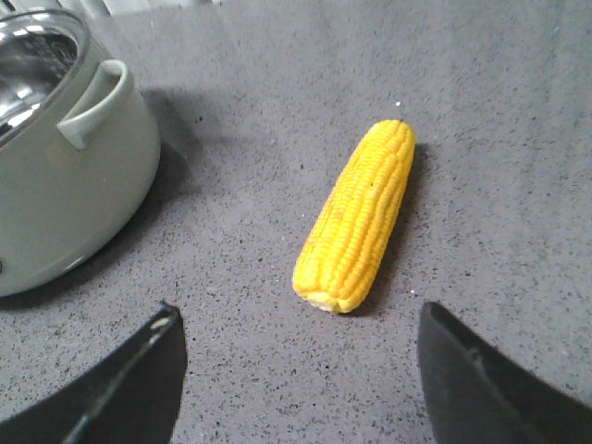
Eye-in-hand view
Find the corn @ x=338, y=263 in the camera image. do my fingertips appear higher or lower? Lower
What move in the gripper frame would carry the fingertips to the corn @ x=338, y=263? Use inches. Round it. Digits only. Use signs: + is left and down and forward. [-1, 2, 6]
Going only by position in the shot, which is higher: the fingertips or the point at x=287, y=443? The fingertips
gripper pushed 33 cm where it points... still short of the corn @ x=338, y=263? No
